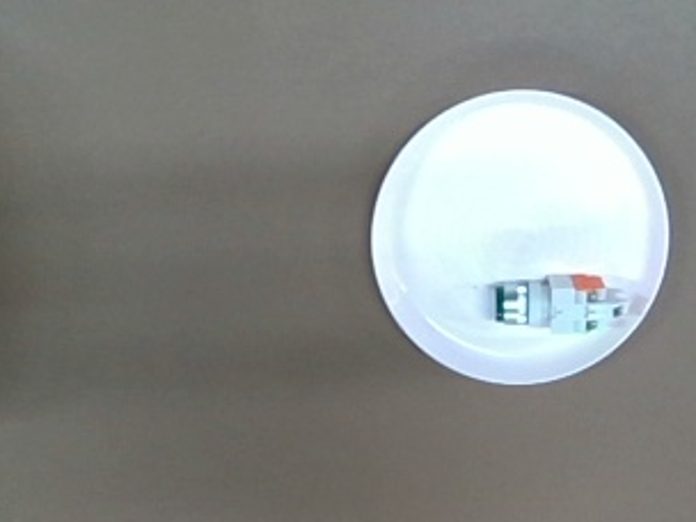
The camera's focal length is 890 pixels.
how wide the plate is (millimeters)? 185
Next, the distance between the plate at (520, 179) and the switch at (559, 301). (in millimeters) 80
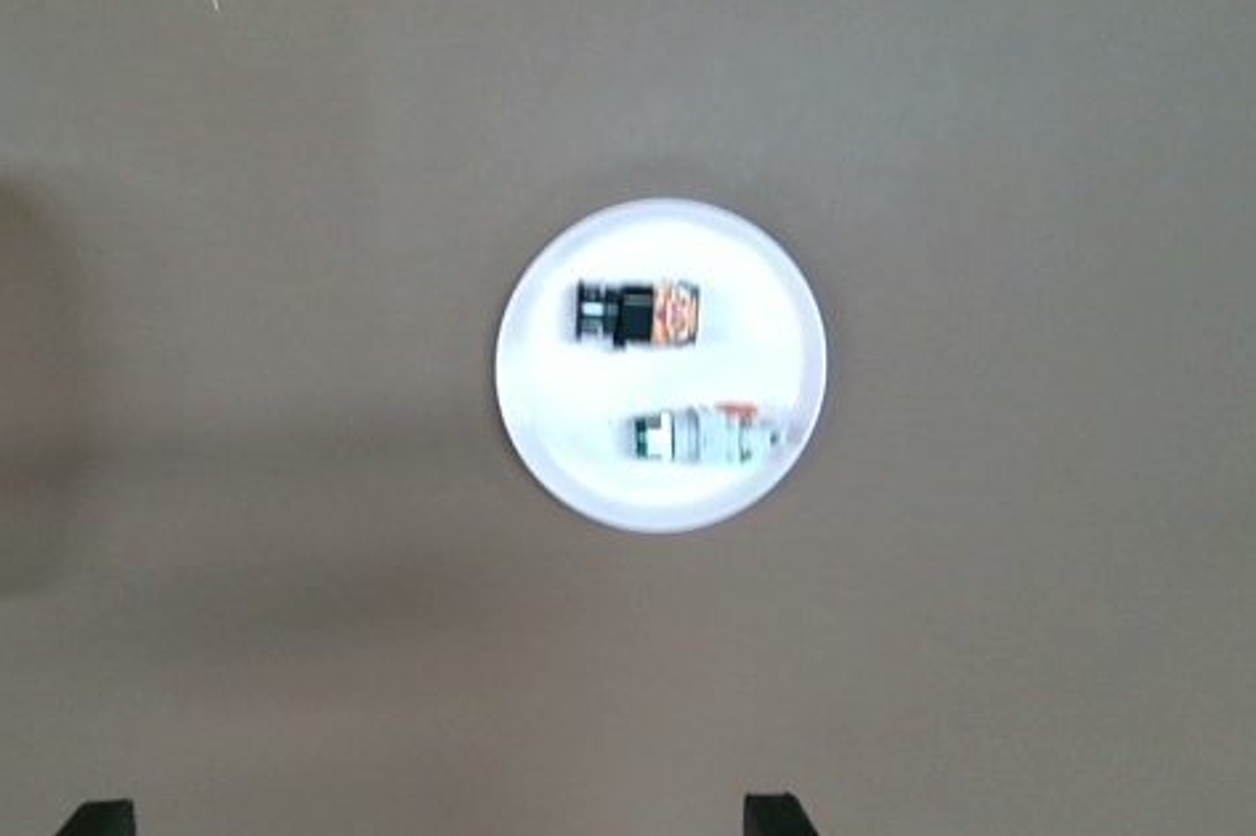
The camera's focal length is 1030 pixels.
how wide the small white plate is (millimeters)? 186
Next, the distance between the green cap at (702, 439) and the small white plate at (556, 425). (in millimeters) 86
